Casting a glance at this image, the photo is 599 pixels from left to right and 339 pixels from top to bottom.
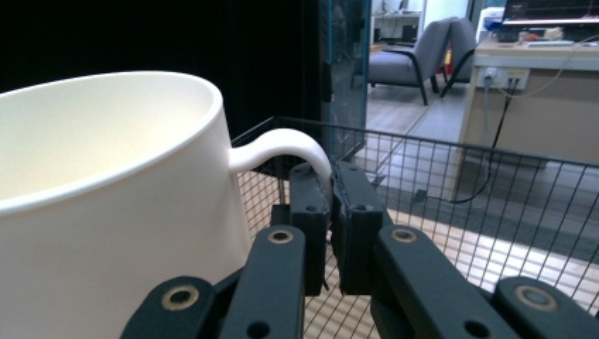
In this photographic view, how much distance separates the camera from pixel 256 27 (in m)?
1.32

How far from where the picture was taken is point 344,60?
1678 millimetres

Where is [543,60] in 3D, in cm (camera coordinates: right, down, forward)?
(92.8, -41.5, 115.8)

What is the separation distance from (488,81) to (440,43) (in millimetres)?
2041

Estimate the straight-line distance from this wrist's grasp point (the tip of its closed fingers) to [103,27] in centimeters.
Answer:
109.1

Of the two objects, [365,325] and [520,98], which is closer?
[365,325]

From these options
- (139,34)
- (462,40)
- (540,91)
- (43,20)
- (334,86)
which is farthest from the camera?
(462,40)

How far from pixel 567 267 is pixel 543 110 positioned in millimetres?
1184

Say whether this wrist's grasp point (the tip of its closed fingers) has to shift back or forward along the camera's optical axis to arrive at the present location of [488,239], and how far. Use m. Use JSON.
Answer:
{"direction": "forward", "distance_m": 0.273}

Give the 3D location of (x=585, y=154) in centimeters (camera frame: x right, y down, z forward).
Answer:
(116.0, -5.9, 123.4)

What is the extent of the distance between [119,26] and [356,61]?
4.201 ft

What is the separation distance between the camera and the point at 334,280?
1.119ft

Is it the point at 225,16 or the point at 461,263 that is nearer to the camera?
the point at 461,263

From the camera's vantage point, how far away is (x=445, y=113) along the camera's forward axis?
8.950 ft

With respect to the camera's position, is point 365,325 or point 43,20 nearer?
point 365,325

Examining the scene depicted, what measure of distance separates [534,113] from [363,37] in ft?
3.34

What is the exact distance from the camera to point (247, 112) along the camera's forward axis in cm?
150.8

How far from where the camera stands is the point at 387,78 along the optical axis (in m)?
3.10

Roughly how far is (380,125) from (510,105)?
132.6cm

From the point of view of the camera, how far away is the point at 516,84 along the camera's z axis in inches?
48.46

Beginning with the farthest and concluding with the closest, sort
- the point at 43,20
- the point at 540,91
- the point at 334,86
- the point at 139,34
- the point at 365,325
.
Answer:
the point at 334,86
the point at 540,91
the point at 139,34
the point at 43,20
the point at 365,325

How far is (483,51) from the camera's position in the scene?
1231mm

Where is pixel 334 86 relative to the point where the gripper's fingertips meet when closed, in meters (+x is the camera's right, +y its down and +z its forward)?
(0.177, -0.442, 1.514)

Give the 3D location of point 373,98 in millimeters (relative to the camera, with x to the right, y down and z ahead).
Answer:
(811, -771, 3332)

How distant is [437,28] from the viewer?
297.1 centimetres

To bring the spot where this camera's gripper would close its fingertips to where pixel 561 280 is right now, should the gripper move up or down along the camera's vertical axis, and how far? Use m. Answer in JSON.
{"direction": "down", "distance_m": 0.112}

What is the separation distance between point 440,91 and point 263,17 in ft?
8.89
